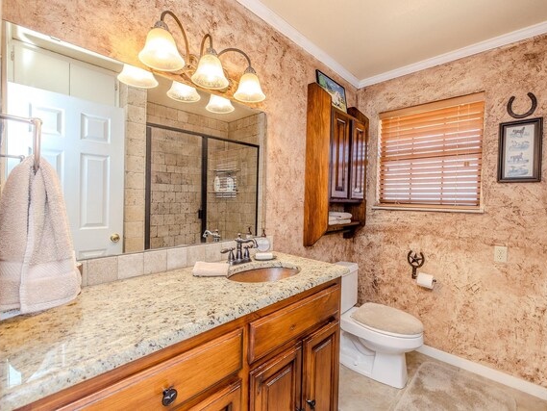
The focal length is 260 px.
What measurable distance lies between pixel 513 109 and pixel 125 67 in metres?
2.48

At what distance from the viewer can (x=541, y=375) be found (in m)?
1.72

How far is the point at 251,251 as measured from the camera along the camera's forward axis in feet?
5.49

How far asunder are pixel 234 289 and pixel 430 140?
2130 millimetres

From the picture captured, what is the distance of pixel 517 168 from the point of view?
1809mm

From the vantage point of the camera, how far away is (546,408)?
163 centimetres

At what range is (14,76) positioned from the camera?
925 millimetres

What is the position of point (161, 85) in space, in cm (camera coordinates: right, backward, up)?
(-54, -128, 58)

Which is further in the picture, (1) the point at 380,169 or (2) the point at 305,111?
(1) the point at 380,169

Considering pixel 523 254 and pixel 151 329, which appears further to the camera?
pixel 523 254

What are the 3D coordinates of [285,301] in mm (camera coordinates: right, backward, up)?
(49, -1063, -392)

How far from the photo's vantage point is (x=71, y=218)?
41.3 inches

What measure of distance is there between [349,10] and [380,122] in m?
1.13

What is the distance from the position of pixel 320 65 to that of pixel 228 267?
186cm

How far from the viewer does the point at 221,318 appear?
807 mm

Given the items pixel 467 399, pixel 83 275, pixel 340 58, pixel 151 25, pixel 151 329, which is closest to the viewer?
pixel 151 329

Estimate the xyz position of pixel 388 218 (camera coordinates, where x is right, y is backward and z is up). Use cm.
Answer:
(109, -243, -12)

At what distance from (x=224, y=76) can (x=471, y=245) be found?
7.10 feet

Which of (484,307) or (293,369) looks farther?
(484,307)

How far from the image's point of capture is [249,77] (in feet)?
4.88

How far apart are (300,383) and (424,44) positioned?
242 cm

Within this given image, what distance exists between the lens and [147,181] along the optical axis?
124 cm

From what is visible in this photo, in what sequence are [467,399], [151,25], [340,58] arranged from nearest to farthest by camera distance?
[151,25] → [467,399] → [340,58]
